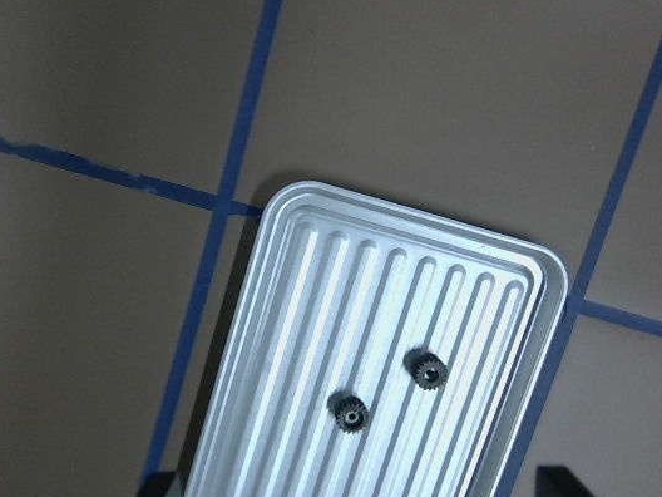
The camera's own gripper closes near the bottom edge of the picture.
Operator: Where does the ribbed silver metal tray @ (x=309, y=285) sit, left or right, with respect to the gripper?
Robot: left
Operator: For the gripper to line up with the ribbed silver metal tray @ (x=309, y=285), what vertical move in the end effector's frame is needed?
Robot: up: 2.6 centimeters
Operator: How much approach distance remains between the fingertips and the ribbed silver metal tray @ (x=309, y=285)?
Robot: 21.2 centimeters
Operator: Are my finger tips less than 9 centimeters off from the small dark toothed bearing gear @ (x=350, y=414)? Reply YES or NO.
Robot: NO
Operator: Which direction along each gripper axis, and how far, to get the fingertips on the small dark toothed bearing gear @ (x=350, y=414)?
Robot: right: 1.3 centimeters, down: 5.9 centimeters, forward: 21.6 centimeters
